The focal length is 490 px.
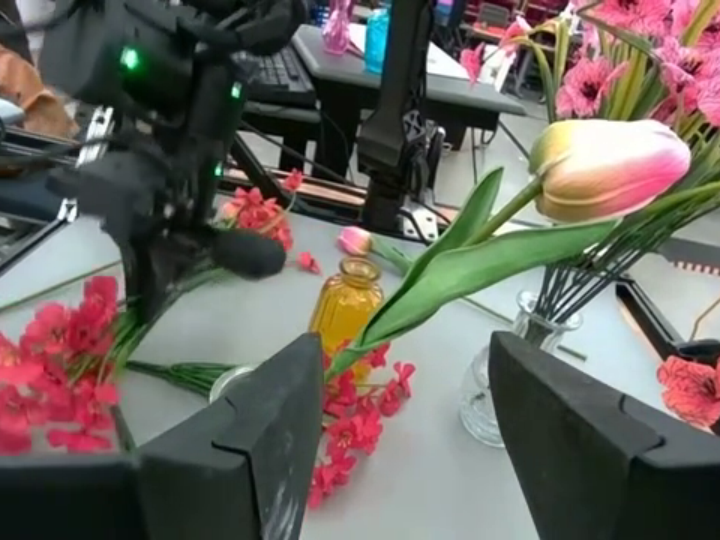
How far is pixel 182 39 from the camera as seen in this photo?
0.965 ft

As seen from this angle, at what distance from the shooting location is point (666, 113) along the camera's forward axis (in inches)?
8.45

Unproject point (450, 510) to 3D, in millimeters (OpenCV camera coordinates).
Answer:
(66, 176, 352)

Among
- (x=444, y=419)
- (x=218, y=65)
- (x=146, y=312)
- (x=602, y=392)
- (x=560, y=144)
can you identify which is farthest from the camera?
(x=444, y=419)

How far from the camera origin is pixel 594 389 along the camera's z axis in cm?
7.5

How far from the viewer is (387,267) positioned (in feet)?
2.047

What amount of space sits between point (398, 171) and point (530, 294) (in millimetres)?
292

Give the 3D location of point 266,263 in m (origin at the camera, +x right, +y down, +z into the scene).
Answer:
(-0.066, -0.005, 0.339)

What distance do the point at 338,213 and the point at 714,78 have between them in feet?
1.833

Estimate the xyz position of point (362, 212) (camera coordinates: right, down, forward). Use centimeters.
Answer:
(0.3, -8.4, 70.9)

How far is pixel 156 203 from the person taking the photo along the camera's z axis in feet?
0.979

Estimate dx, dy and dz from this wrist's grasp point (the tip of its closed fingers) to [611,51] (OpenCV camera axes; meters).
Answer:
(0.106, -0.120, 0.114)

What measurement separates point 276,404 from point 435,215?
2.283 ft

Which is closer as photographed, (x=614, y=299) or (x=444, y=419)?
(x=444, y=419)

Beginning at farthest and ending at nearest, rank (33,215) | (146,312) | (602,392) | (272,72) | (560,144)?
(33,215), (272,72), (146,312), (560,144), (602,392)

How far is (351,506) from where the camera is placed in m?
0.338

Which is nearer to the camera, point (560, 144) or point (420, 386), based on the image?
point (560, 144)

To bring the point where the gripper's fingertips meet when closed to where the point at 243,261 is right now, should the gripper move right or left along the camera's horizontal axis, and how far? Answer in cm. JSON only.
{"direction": "left", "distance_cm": 9.2}

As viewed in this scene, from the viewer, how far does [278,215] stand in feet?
1.979

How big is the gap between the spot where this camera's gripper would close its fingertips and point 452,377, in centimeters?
38.6

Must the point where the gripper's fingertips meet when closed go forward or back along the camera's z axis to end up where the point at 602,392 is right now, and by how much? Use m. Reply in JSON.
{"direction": "back", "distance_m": 0.035}

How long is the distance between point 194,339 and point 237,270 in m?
0.133

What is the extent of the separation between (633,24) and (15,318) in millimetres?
489

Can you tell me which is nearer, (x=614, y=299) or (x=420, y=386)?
(x=420, y=386)

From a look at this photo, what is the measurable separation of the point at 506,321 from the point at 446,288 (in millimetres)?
432

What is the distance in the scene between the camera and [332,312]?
1.322ft

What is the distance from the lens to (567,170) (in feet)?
0.476
